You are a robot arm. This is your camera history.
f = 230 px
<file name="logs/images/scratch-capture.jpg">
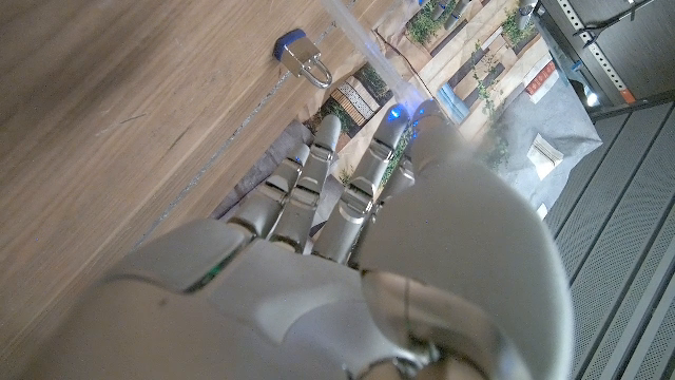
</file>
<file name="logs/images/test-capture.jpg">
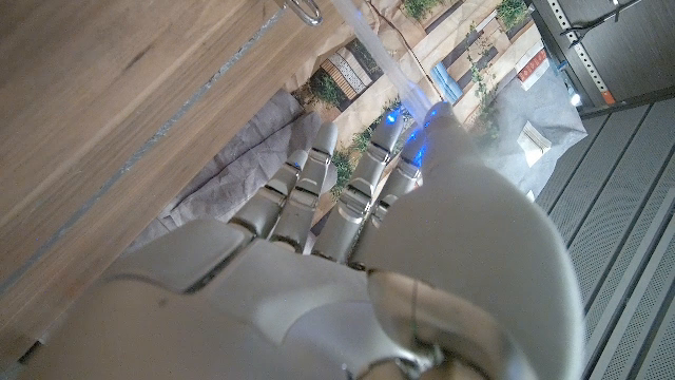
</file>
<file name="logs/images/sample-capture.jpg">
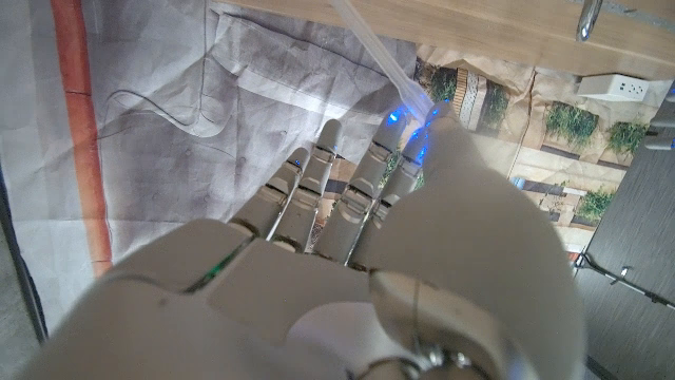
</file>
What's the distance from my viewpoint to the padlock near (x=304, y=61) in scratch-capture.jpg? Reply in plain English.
Looks like 30.0 centimetres.

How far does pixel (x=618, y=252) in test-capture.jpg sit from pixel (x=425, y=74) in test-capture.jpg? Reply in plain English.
approx 135.4 centimetres

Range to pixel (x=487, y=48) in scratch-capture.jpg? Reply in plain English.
Around 79.1 centimetres.

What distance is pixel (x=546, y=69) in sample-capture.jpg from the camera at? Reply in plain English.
60.7 centimetres from the camera.

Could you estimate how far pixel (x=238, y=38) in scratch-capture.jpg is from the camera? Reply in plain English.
Its depth is about 22.7 centimetres.

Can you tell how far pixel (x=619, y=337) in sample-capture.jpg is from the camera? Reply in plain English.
Around 151.1 centimetres.

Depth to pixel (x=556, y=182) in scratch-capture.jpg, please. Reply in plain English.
Somewhere near 82.4 centimetres.

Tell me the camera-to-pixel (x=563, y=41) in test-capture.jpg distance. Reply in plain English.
165.5 centimetres.

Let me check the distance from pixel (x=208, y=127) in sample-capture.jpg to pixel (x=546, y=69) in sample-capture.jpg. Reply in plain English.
Just about 83.2 centimetres.

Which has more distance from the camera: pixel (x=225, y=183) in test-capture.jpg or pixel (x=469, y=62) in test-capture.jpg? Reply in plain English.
Pixel (x=469, y=62) in test-capture.jpg is more distant.

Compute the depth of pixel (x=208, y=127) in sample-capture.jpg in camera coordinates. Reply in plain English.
About 47.4 centimetres.

